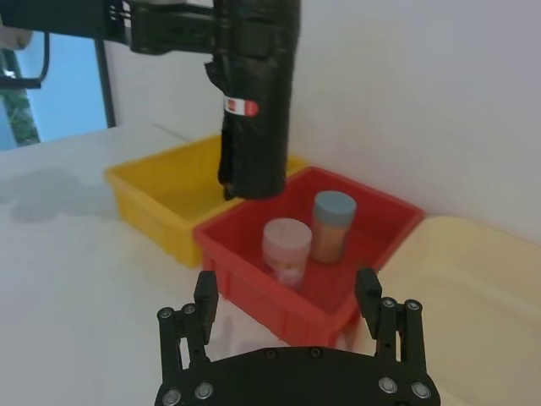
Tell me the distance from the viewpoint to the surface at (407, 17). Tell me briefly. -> Estimated at 39.2 cm.
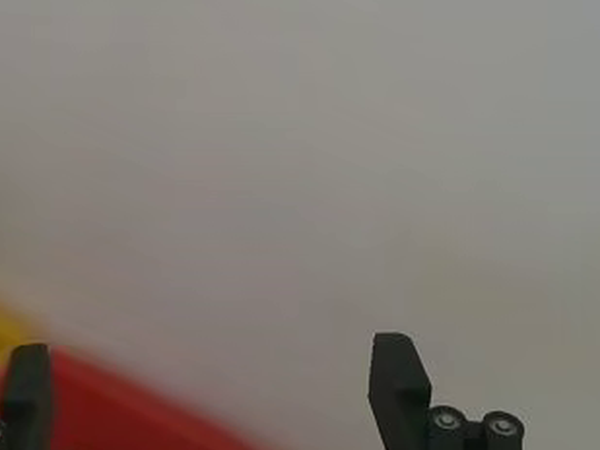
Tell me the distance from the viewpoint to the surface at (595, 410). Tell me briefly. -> Estimated at 32.4 cm.
